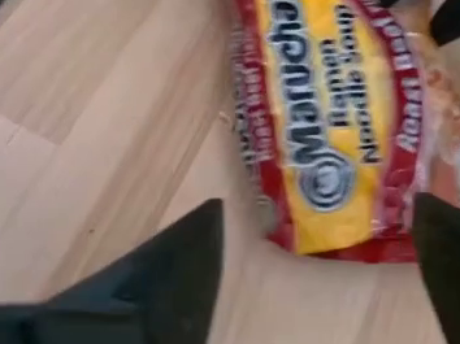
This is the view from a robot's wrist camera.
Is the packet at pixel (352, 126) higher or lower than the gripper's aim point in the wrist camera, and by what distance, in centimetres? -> 0.6 centimeters up
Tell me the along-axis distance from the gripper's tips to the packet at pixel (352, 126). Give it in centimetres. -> 6.4 centimeters
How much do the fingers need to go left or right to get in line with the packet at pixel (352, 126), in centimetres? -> 2.0 centimeters right
